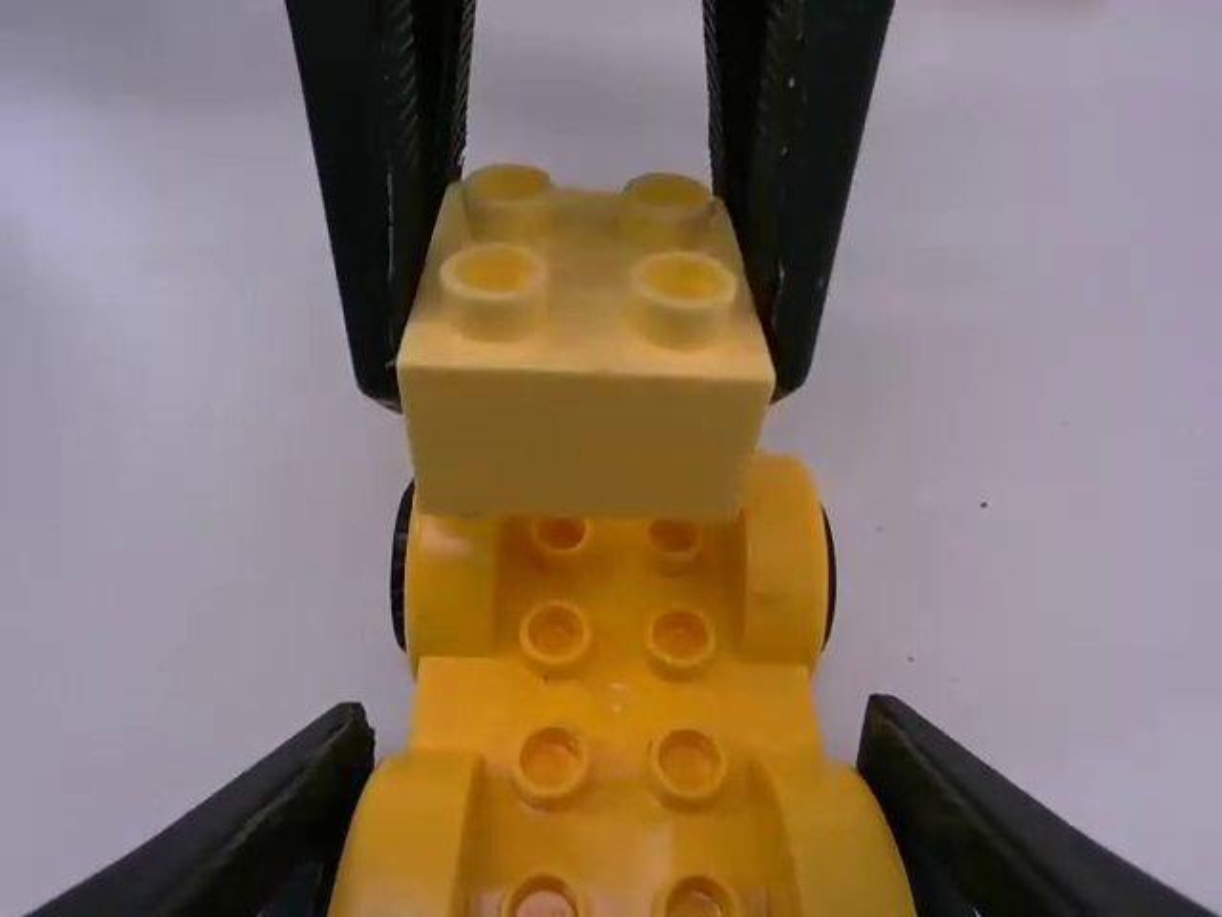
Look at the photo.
the pale yellow block physical width (cm): 3.4
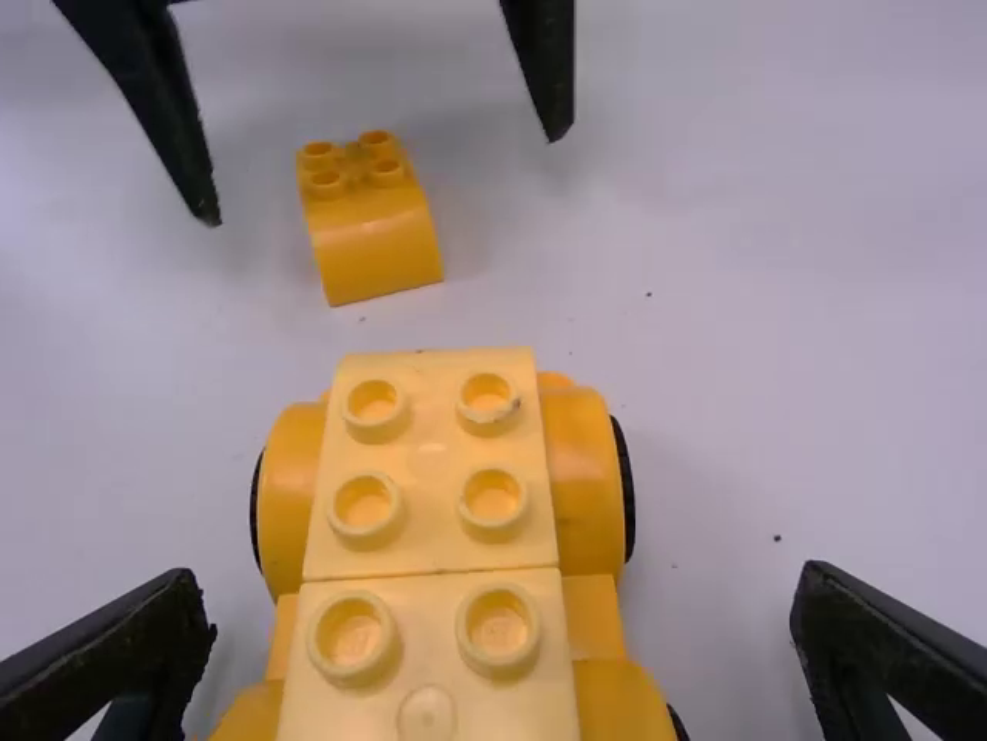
the curved block physical width (cm): 3.2
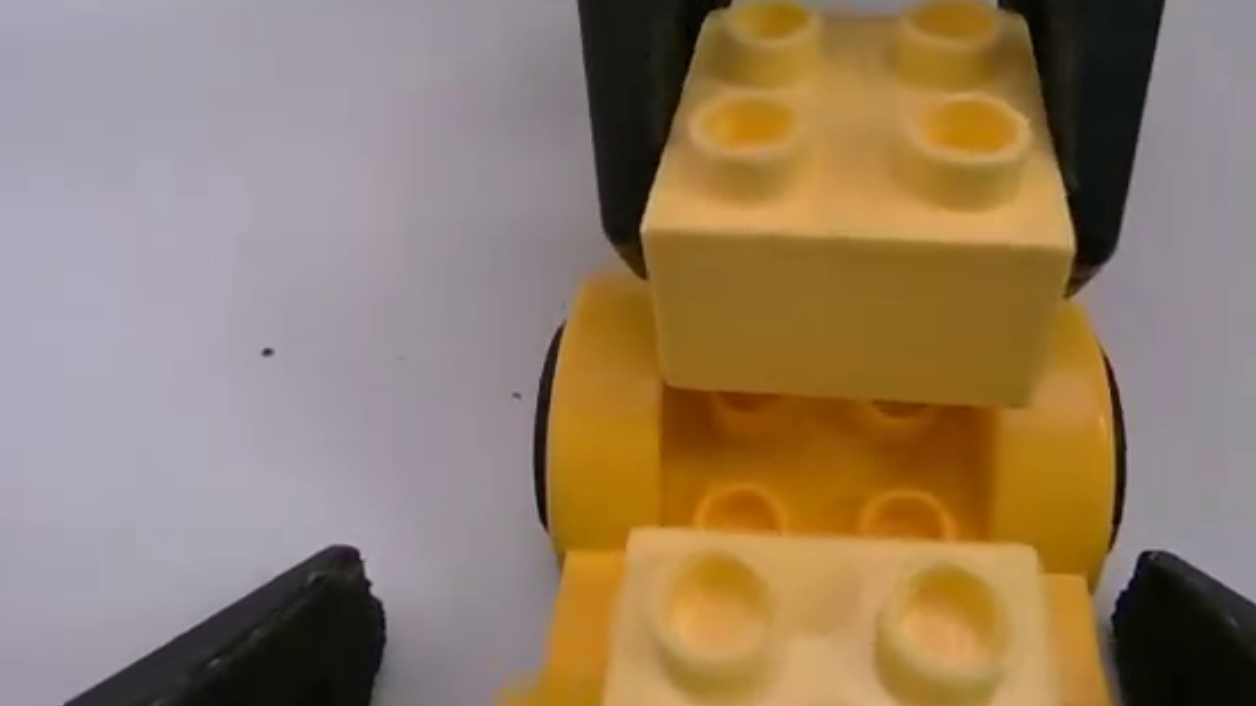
the pale block located at (858, 326) physical width (cm): 3.3
